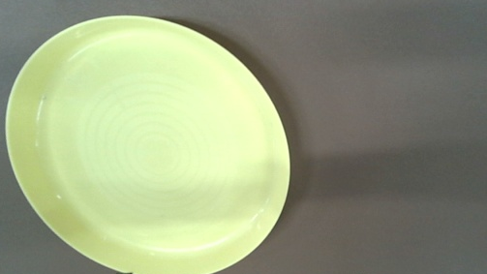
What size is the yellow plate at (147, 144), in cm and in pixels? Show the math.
Physical size ≈ 18.4 cm
Edge pixels: (15, 81), (279, 213)
Size in pixels = √((279 - 15)² + (213 - 81)²) = 295 px
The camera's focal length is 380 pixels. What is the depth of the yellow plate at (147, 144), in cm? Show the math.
Depth = focal length × physical size / size in pixels = 380 × 18.4 / 295 = 23.7 cm
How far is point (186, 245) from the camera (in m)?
0.28
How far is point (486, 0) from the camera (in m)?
0.21
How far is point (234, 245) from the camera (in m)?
0.27
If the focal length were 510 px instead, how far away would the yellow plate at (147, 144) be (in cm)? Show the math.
Depth = focal length × physical size / size in pixels = 510 × 18.4 / 295 = 31.8 cm
